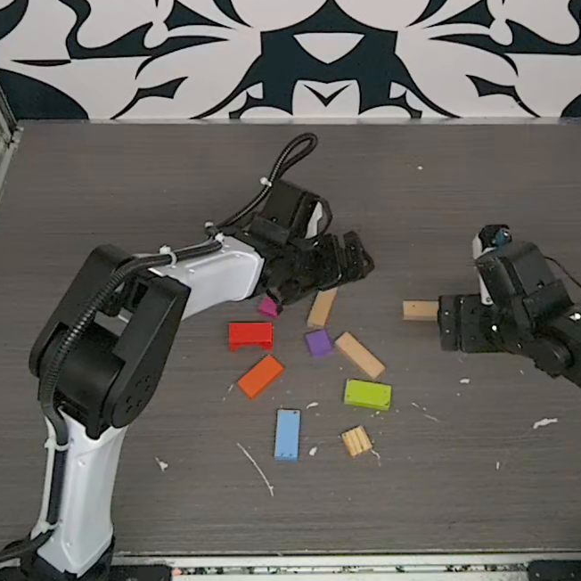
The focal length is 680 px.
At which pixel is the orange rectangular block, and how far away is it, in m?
(267, 369), 0.922 m
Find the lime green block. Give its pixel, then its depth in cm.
(361, 393), 90.0 cm
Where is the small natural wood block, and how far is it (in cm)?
(357, 440), 86.0 cm
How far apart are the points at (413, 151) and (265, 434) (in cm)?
60.6
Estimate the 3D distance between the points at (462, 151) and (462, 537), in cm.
67.4
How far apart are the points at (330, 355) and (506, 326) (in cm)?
30.3
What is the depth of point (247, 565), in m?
0.783
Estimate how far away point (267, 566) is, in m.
0.785
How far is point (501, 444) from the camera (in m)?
0.864
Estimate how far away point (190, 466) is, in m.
0.854
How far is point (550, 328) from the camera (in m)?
0.619
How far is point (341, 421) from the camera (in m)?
0.883
